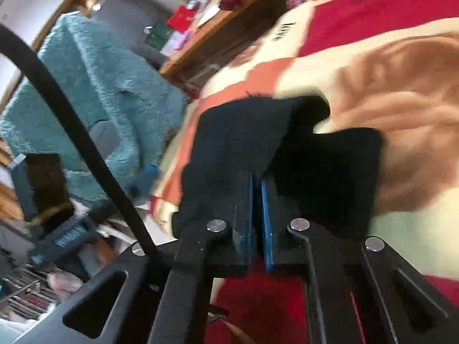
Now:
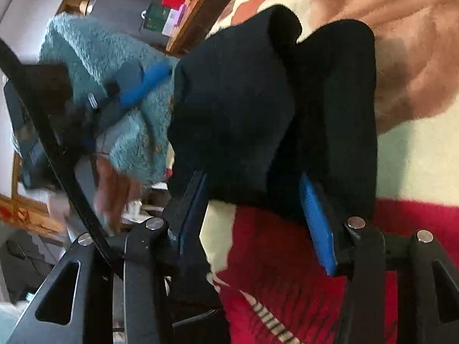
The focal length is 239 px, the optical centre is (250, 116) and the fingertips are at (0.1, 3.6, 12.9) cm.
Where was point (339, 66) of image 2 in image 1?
[350, 162]
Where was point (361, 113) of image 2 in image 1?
[360, 201]
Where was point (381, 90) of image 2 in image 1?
[379, 184]
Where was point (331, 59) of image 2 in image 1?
[344, 155]
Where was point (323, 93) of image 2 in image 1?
[330, 178]
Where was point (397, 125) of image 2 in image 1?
[386, 213]
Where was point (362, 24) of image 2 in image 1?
[378, 132]
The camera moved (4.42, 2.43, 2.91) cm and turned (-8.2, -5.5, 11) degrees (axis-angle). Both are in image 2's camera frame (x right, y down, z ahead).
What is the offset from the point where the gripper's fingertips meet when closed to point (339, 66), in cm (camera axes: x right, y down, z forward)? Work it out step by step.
Same point in image 1: (350, 162)
Lens distortion: too large to triangulate
Depth by eye ≈ 12.5 cm
Right of the camera ≈ 4.9 cm
Down from the camera ≈ -2.8 cm
Offset = (right, down, depth) − fingertips = (4.9, -2.8, 12.5) − (0.1, 3.6, 12.9) = (4.8, -6.4, -0.4) cm
Between the fingers? no
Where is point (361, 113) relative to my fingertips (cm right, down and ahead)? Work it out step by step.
Same point in image 1: (360, 201)
Lens distortion: too large to triangulate
Depth by eye ≈ 11.4 cm
Right of the camera ≈ 5.7 cm
Down from the camera ≈ -0.2 cm
Offset = (right, down, depth) − fingertips = (5.7, -0.2, 11.4) − (0.1, 3.6, 12.9) = (5.6, -3.8, -1.5) cm
Between the fingers? no
